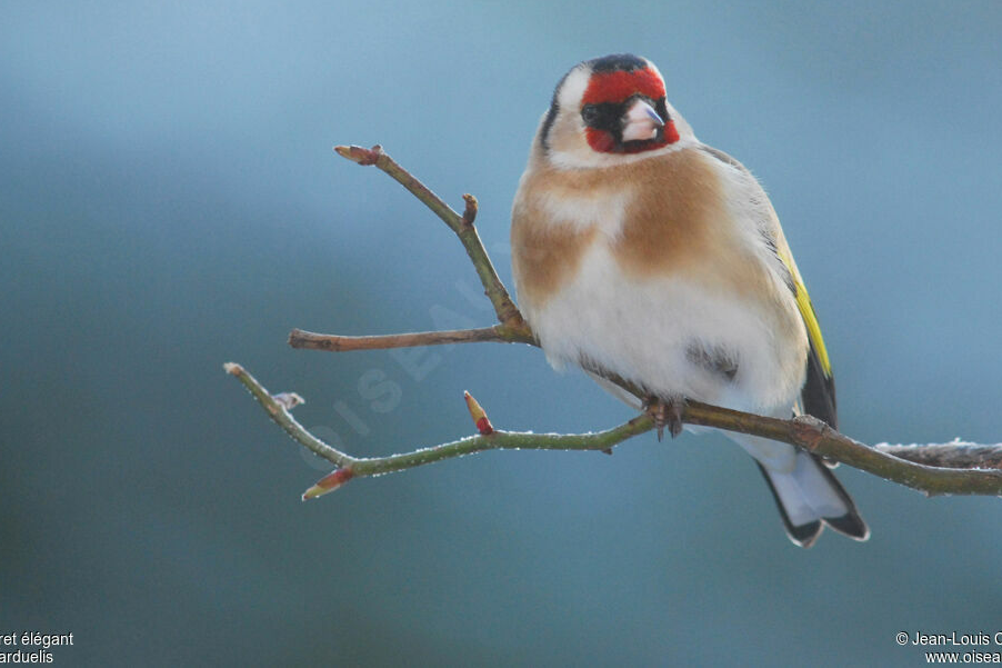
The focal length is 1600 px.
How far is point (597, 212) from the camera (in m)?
0.366
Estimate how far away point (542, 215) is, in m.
0.374
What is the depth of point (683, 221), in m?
0.364
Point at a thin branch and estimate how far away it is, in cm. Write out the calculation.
Position in the image: (400, 339)
Opposite edges: (289, 344), (530, 339)
Size in pixels = √((530 - 289)² + (344 - 339)²) = 241 px
True size ≈ 4.7 cm
Distance from the camera = focal length · true size / size in pixels = 1600 · 4.7 / 241 = 31.2 cm
